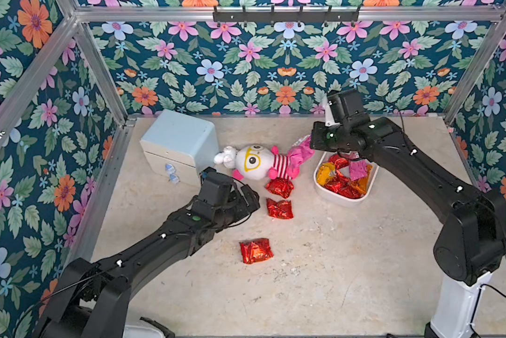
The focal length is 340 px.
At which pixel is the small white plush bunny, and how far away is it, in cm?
(226, 157), 105.6 cm
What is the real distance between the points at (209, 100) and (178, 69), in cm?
15.6
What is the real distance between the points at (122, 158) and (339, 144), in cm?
72.9
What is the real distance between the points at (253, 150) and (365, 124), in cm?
41.7
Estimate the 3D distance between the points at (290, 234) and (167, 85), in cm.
63.7
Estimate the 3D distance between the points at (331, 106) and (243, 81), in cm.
50.1
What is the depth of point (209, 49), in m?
1.06
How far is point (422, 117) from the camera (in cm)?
124.1
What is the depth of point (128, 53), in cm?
106.7
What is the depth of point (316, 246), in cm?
92.4
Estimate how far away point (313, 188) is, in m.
1.03
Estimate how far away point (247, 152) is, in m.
1.02
